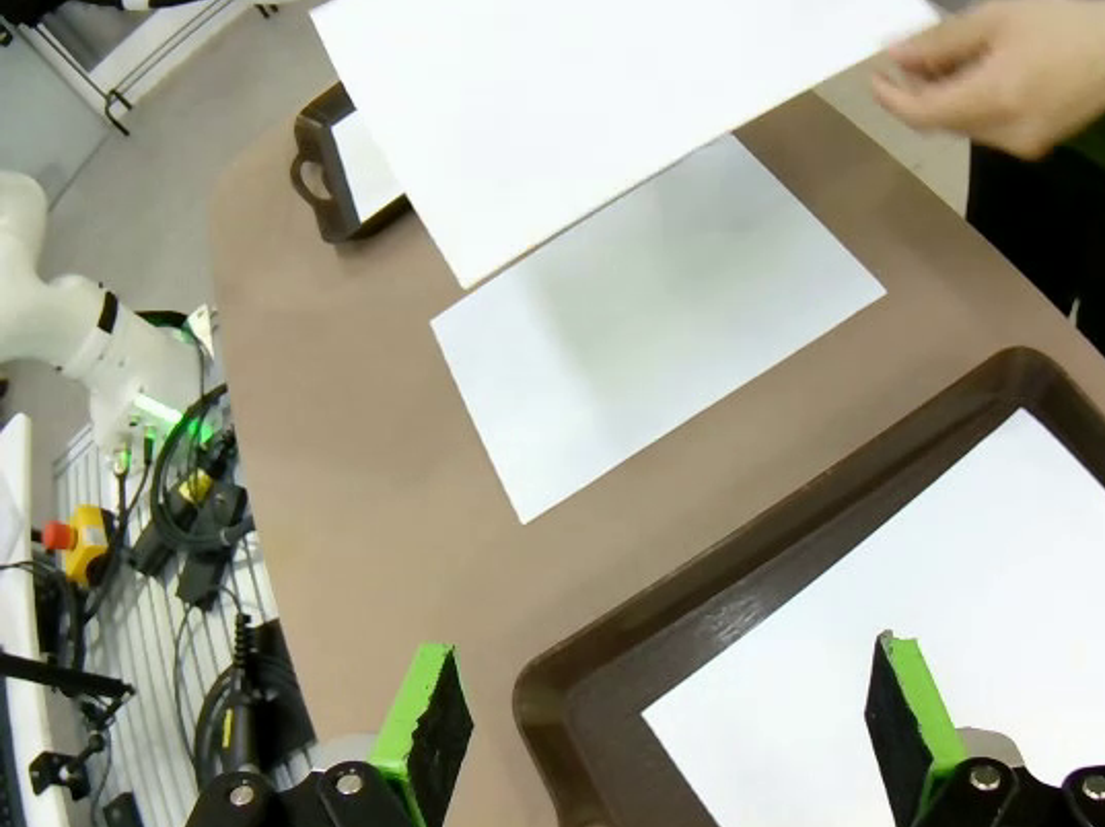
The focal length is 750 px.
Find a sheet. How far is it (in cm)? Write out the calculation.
Position in the image: (706, 276)
Edge pixels: (476, 422), (807, 211)
Span in the image = sqrt((807 - 476)^2 + (422 - 211)^2) = 393 px
True span ≈ 29.3 cm
Depth = focal length * true span / span in the image = 750 * 29.3 / 393 = 55.9 cm
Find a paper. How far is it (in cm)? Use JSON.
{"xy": [1066, 640], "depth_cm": 36.4}
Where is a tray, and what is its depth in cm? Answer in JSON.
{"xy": [583, 696], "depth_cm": 42.7}
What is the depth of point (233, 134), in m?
2.739
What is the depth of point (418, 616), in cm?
48.8
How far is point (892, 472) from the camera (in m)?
0.431
